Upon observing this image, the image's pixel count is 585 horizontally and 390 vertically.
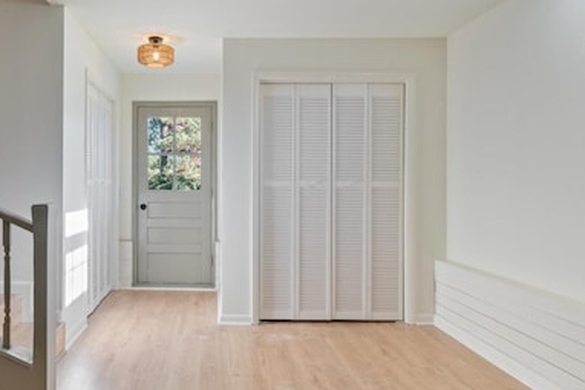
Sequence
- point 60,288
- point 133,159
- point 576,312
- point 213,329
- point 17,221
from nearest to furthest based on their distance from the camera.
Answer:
point 17,221, point 576,312, point 60,288, point 213,329, point 133,159

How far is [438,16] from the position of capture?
12.4 ft

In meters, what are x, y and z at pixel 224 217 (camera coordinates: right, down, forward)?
(-0.58, 0.19, 4.10)

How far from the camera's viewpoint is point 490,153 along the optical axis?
12.1 feet

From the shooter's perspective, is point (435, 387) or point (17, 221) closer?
point (17, 221)

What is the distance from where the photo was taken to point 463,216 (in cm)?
409

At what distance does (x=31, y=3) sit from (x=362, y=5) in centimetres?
230

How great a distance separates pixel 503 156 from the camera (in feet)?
11.6

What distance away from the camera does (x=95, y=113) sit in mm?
4307

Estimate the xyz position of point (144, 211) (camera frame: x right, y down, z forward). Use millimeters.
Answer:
(-1713, 195, 5539)

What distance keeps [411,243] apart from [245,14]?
229 cm

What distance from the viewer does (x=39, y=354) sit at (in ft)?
7.14

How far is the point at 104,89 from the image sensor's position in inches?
180

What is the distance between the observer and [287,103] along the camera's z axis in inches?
167

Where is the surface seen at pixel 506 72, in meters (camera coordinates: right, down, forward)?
(1.39, -0.81, 3.50)

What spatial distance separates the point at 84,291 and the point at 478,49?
11.7 feet

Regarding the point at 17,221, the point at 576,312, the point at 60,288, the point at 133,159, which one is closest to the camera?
the point at 17,221

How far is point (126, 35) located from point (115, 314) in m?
2.44

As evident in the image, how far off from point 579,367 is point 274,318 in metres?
2.21

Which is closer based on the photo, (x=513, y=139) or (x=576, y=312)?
(x=576, y=312)

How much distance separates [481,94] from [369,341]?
6.54ft

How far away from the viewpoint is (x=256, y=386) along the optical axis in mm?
2873
